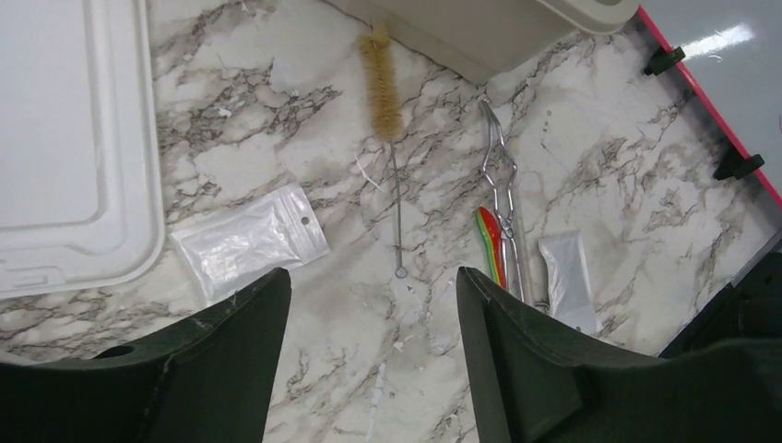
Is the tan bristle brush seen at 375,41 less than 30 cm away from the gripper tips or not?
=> Yes
